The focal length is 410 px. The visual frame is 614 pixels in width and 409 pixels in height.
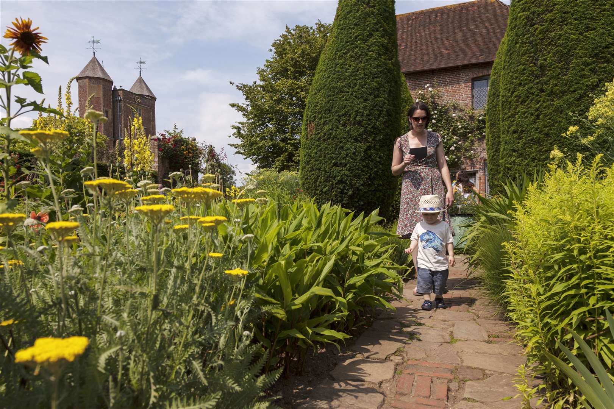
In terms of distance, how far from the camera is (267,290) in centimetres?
236

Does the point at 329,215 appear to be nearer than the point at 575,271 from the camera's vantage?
No

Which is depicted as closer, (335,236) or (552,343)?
(552,343)

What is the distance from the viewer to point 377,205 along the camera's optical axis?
677 cm

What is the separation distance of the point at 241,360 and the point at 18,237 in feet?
7.49

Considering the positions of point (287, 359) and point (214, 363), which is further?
point (287, 359)

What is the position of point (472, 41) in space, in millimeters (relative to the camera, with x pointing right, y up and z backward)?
(7222, 7098, -17797)

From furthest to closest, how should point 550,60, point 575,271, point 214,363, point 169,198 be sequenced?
point 550,60 → point 169,198 → point 575,271 → point 214,363

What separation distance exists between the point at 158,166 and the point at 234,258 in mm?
18596

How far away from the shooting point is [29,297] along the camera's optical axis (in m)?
1.23

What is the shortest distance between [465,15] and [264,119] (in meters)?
11.3

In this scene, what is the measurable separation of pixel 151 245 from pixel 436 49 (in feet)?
63.3

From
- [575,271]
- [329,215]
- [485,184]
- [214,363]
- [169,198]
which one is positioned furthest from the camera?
[485,184]

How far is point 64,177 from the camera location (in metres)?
3.89

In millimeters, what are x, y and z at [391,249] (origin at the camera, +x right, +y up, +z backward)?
(790, -420, -3814)

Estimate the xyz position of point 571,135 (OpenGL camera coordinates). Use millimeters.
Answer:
(3717, 968, -5742)

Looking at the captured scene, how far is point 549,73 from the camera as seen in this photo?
5.88m

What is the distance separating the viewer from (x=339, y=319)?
104 inches

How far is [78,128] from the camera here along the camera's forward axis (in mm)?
5957

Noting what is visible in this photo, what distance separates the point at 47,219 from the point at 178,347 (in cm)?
219

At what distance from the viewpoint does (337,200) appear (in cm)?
675

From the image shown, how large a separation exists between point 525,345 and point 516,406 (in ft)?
2.92

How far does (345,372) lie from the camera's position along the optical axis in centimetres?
258
